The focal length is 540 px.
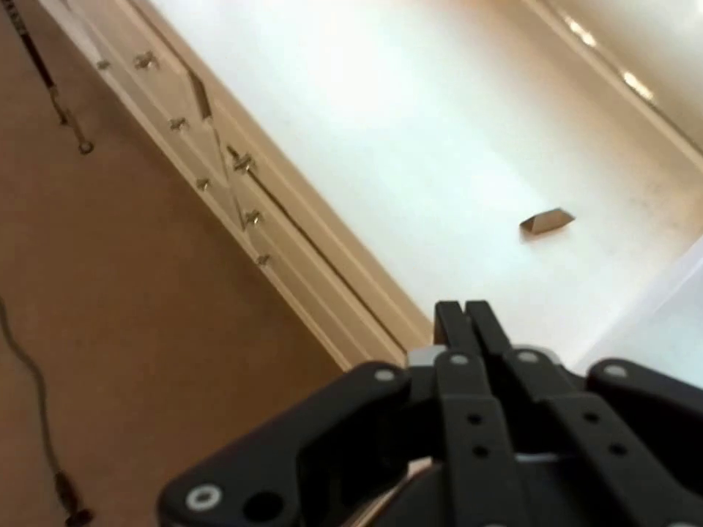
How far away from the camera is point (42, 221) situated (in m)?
1.573

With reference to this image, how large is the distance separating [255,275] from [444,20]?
3.139 ft

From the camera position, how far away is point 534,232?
0.669 meters

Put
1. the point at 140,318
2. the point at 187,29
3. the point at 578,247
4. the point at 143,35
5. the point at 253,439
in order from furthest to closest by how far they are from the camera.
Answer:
the point at 140,318
the point at 143,35
the point at 187,29
the point at 578,247
the point at 253,439

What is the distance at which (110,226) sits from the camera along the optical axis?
5.188 ft

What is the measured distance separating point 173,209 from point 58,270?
34.8cm

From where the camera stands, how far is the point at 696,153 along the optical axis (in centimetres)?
73.5

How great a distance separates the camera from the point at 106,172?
1.640 meters

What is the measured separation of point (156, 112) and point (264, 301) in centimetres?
57.2

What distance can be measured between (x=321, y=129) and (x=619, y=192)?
0.405m

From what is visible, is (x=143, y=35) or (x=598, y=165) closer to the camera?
(x=598, y=165)

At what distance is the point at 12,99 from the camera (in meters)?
1.701

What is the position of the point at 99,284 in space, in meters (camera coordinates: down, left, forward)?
(0.058, 0.698, 1.518)

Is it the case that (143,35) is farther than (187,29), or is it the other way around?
(143,35)

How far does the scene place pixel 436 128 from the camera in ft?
2.371

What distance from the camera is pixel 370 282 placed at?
702mm

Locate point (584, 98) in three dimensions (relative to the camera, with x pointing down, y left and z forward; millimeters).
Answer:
(-236, -333, 759)

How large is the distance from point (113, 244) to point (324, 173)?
3.575ft

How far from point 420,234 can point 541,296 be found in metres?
0.165

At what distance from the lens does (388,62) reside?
2.476 feet

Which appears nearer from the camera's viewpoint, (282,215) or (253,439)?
(253,439)

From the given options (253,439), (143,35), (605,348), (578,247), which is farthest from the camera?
(143,35)

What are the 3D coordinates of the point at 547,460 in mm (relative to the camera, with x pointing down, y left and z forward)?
(36, -35, 96)
